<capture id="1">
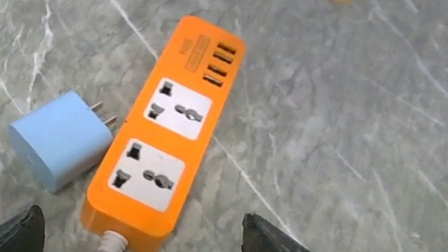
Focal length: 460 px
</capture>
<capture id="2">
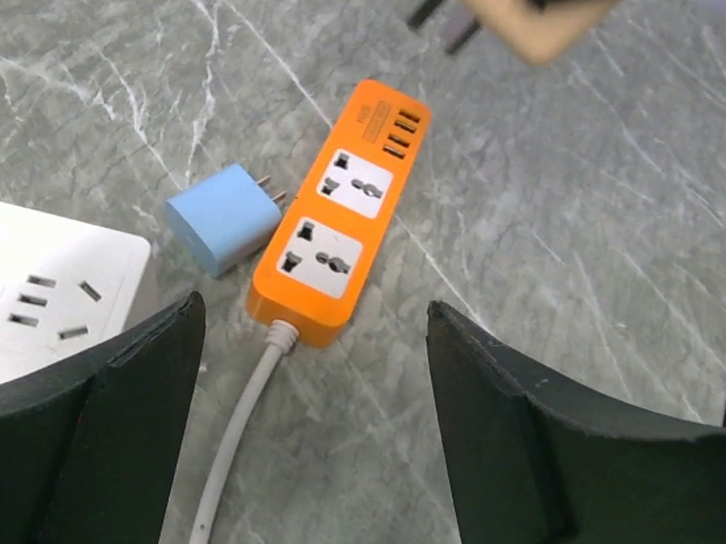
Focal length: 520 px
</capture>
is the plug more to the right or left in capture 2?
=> Left
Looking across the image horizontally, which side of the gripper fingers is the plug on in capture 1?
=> Left
